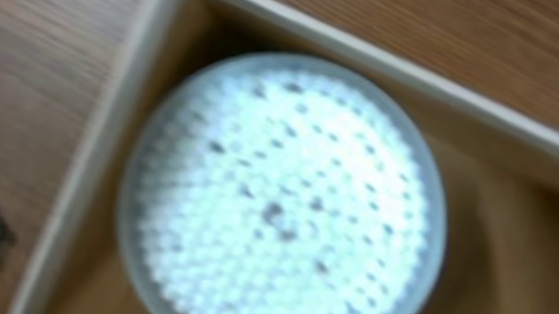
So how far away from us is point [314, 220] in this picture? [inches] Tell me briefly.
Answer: 5.2 inches, roughly.
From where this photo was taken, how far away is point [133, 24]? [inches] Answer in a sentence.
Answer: I'd estimate 8.3 inches.
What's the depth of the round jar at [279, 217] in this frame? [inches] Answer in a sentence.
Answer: The camera is 5.2 inches from the round jar at [279, 217].
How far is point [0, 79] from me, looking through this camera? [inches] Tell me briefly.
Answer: About 8.5 inches.
